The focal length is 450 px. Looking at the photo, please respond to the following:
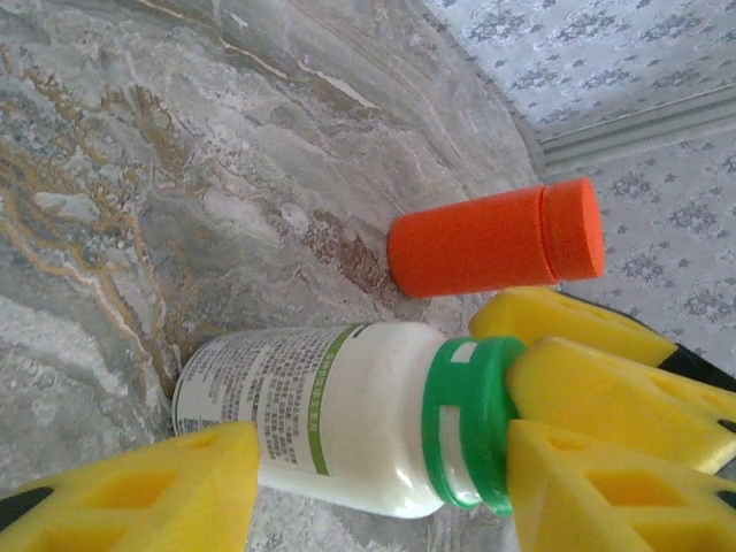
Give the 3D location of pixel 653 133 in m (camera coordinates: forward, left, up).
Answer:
(0.596, -0.374, 0.191)

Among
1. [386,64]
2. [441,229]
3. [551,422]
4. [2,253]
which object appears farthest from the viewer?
[386,64]

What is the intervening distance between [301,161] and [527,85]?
39.4 centimetres

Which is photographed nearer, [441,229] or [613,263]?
[441,229]

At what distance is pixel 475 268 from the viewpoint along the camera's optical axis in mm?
240

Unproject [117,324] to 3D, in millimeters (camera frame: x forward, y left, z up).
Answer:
(138, 79, -15)

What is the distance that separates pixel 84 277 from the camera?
132mm

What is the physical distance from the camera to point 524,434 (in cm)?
8.1

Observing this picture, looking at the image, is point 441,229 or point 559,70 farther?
point 559,70

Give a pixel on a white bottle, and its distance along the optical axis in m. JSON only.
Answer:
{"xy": [328, 397], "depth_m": 0.107}

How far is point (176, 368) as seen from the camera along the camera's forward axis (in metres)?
0.151

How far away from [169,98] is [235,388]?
0.355 ft

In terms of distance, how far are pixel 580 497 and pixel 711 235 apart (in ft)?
2.116

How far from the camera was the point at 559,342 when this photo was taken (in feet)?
0.317

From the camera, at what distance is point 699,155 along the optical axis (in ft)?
1.898

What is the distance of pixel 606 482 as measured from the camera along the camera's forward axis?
7.0cm

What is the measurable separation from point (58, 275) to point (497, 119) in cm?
44.8

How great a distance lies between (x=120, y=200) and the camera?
14.3cm
